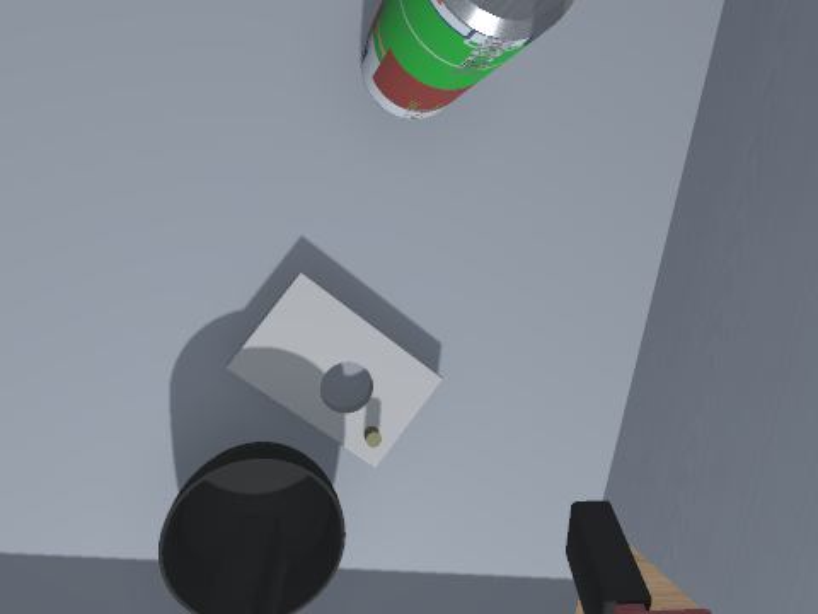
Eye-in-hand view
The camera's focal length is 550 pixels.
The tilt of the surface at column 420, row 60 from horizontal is 90 deg.
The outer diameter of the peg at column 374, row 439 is 0.8 cm.
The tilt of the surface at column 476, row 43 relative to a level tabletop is 90 deg.
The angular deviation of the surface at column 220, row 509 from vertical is 90 deg.
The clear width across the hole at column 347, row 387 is 2.8 cm.
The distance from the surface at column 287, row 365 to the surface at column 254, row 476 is 6.3 cm.
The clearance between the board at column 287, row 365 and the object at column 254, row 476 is 1.5 cm.
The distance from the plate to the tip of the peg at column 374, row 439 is 0.9 cm.
